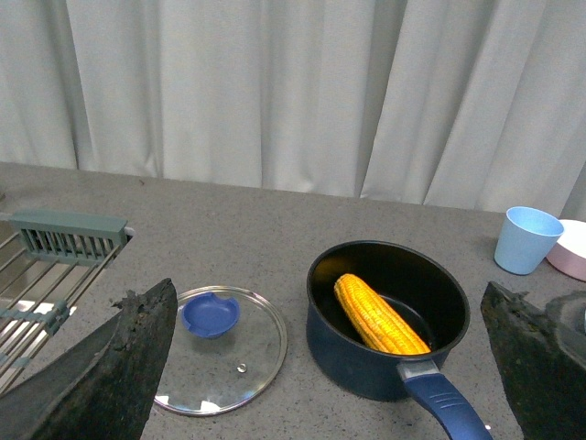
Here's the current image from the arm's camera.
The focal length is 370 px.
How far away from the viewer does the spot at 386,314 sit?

0.387 metres.

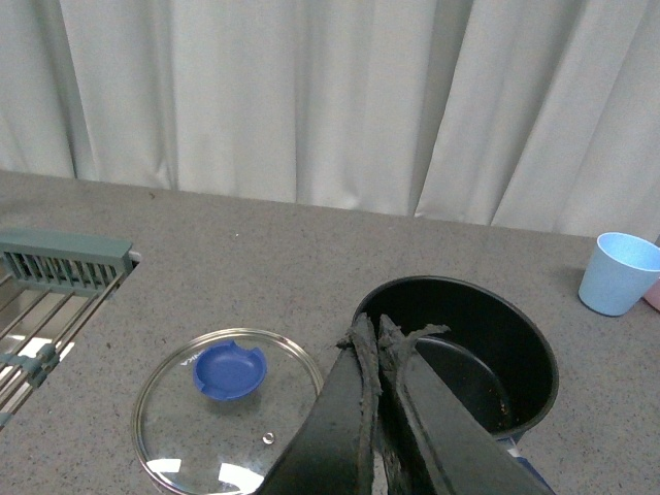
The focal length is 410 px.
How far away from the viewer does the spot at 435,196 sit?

0.645 metres.

